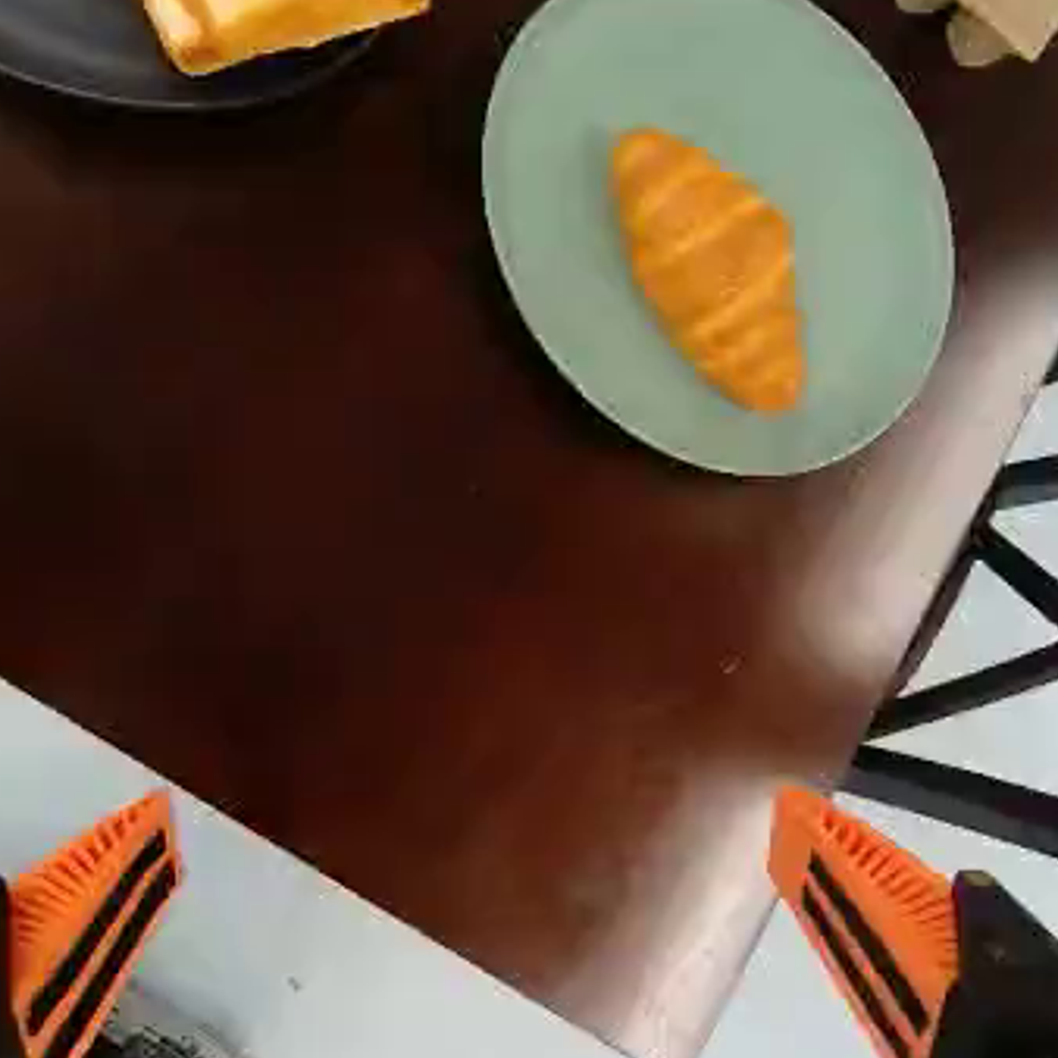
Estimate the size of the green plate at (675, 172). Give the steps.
Physical size: about 25.4 cm
Edge pixels: (526, 24), (907, 404)
Size in the image = sqrt((907 - 526)^2 + (404 - 24)^2) = 538 px
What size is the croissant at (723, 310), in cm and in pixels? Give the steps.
Physical size: about 11.6 cm
Edge pixels: (687, 146), (745, 406)
Size in the image = sqrt((745 - 687)^2 + (406 - 146)^2) = 266 px
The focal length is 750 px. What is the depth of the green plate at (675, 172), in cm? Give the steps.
Distance from the camera = focal length * physical size / size in the image = 750 * 25.4 / 538 = 35.4 cm
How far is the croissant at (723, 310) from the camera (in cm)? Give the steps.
Distance from the camera = focal length * physical size / size in the image = 750 * 11.6 / 266 = 32.7 cm
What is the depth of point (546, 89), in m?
0.34
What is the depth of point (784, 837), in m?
0.17
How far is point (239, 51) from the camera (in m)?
0.28
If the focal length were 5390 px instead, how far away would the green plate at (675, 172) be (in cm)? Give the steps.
Distance from the camera = focal length * physical size / size in the image = 5390 * 25.4 / 538 = 254.5 cm
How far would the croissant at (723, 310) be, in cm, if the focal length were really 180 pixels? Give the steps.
Distance from the camera = focal length * physical size / size in the image = 180 * 11.6 / 266 = 7.8 cm
